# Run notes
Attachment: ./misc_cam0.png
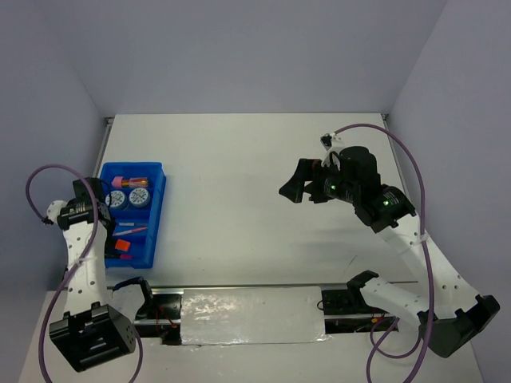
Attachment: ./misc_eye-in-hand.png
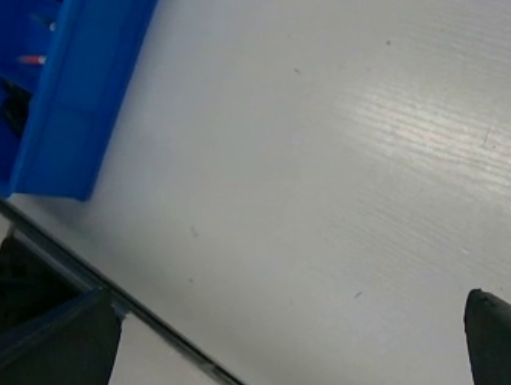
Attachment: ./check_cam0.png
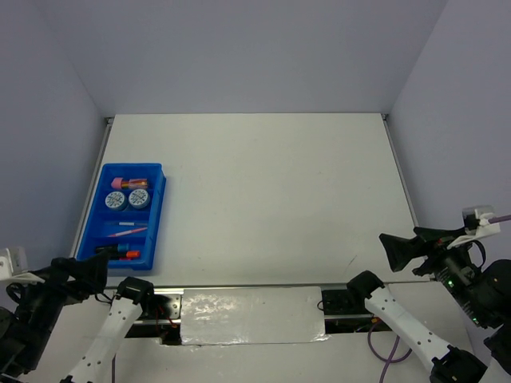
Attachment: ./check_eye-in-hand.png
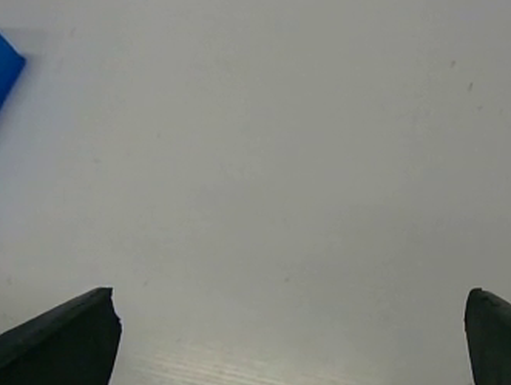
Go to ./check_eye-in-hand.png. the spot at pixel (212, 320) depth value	56.5 cm.
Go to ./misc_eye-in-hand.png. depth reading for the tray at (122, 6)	55.7 cm.
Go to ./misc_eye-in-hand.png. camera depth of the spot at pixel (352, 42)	44.6 cm.
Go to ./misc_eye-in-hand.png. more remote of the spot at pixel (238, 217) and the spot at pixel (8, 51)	The spot at pixel (8, 51).
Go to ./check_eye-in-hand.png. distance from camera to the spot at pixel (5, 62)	81.5 cm.
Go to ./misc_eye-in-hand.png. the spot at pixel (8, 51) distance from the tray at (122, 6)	20.4 cm.
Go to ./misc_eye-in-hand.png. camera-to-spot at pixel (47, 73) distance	52.9 cm.
